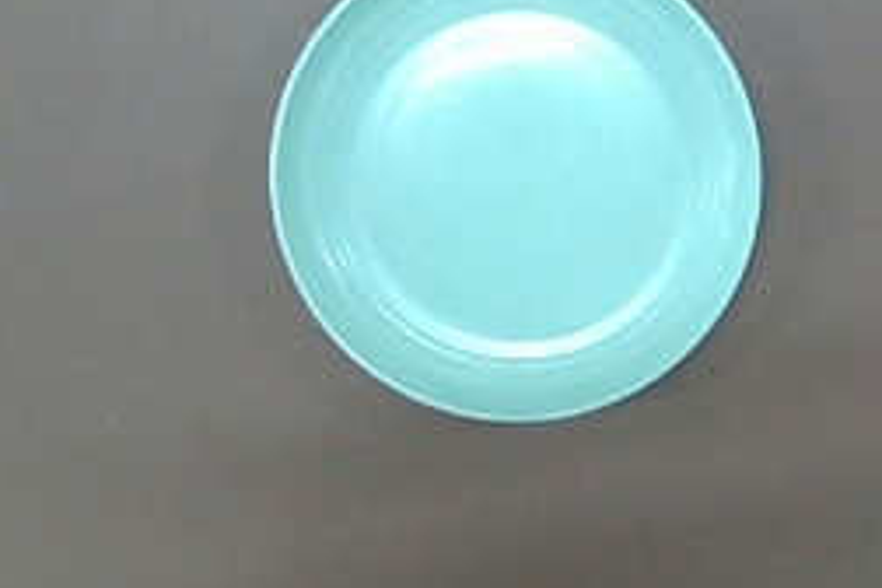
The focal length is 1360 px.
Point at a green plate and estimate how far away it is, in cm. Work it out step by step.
Pixel: (516, 141)
Endpoints: (343, 3), (689, 349)
Apparent size = √((689 − 343)² + (349 − 3)²) = 489 px
Real size ≈ 19.7 cm
Distance from the camera = focal length × real size / apparent size = 1360 × 19.7 / 489 = 54.8 cm
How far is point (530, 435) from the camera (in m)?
0.58
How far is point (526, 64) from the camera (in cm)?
55.7
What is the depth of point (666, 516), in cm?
58.9
